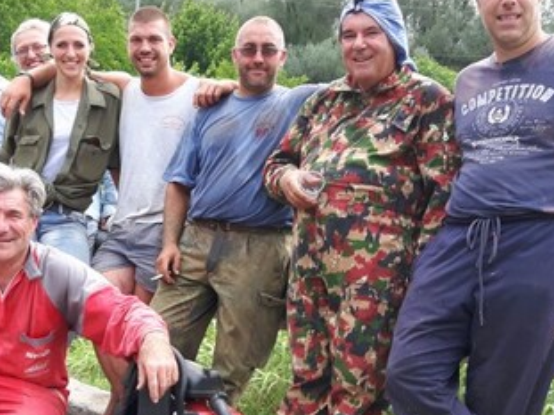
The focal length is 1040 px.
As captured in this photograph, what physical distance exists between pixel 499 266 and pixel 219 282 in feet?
3.96

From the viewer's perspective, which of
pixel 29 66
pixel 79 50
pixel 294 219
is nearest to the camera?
pixel 294 219

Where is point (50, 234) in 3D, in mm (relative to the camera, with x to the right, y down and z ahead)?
(-966, 113, 4400)

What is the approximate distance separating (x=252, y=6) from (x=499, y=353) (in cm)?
5729

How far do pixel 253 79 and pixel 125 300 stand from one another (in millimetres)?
1032

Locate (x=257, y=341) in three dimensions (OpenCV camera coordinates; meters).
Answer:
(-0.07, 0.50, 3.91)

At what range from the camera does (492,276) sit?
3050 mm

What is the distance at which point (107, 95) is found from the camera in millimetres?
4588

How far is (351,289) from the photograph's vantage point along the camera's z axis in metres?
3.39

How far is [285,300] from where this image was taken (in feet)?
12.5

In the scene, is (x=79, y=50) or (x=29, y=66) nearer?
(x=79, y=50)

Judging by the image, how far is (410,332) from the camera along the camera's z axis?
316 centimetres

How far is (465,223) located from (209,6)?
51492 mm

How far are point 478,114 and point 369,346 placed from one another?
2.60 feet

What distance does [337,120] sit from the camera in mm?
3630

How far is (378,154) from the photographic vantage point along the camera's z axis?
3404mm

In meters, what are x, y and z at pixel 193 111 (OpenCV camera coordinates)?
(-0.35, -0.40, 4.34)

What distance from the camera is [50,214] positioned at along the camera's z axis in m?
4.47

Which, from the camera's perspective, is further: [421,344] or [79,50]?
[79,50]

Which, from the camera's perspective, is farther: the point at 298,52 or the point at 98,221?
the point at 298,52

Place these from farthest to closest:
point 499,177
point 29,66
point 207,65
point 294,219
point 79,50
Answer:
point 207,65 > point 29,66 > point 79,50 > point 294,219 > point 499,177

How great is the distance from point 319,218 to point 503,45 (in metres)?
0.77

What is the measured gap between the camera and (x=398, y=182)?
3.39 meters
